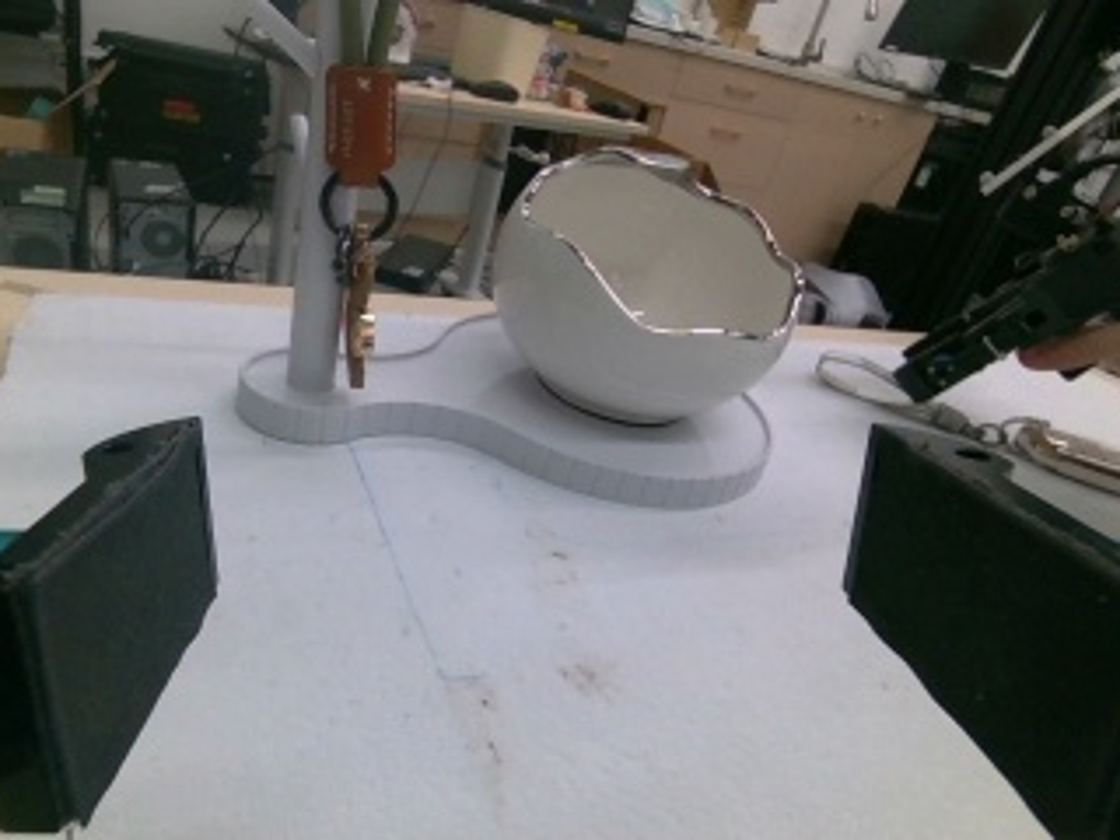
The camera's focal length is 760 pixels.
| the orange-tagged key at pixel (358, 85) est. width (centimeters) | 2 |
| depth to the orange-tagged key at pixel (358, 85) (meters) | 0.24 |
